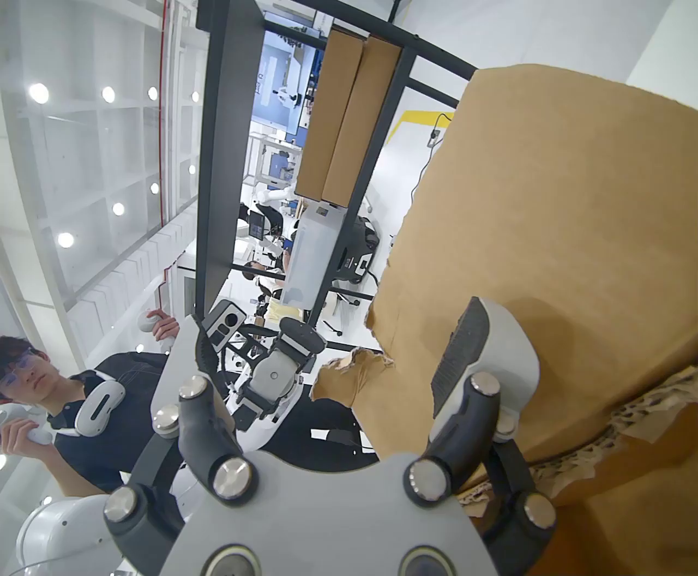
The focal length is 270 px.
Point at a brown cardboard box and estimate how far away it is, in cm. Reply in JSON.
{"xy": [342, 53], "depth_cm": 42.6}
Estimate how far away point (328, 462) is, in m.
0.792
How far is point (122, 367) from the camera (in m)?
0.856
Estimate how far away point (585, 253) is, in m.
0.095
